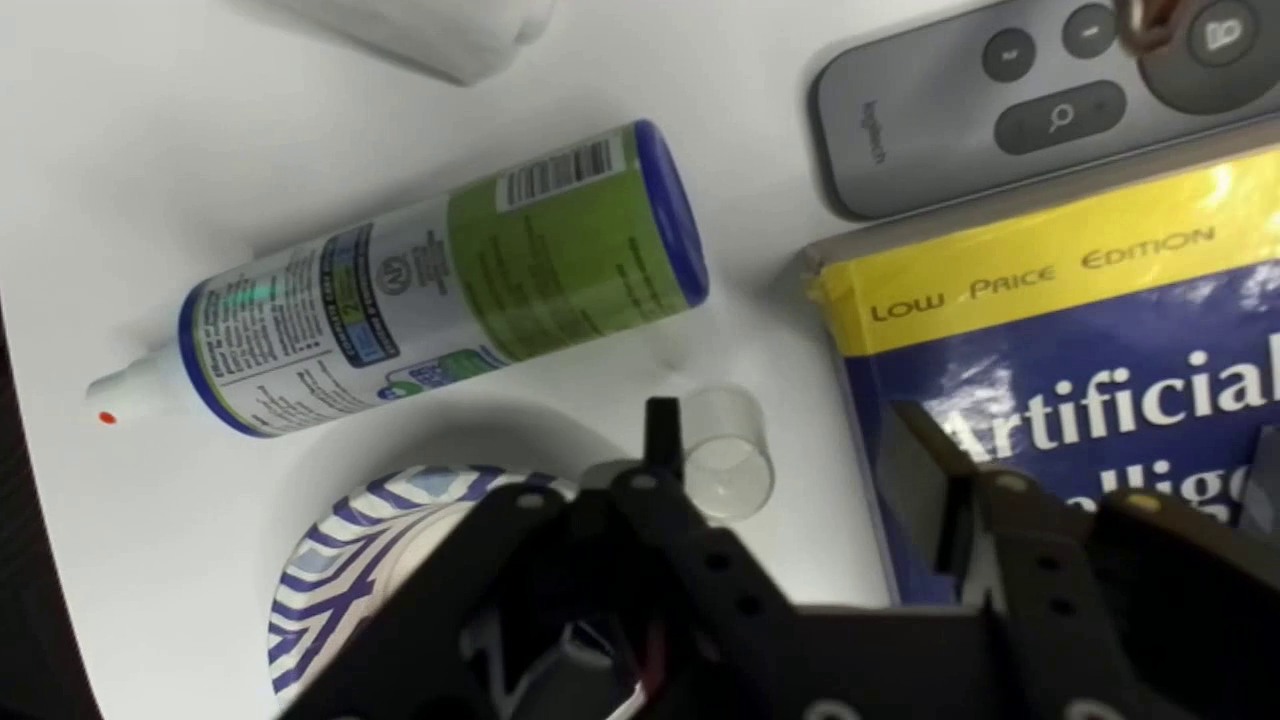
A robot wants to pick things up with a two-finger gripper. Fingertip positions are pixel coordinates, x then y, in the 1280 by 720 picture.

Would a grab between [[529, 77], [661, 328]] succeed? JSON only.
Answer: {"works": false, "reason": "off_balance"}

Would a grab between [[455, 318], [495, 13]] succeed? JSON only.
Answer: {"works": false, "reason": "finger_hits_object"}

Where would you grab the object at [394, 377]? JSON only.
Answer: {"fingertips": [[327, 193], [427, 419]]}

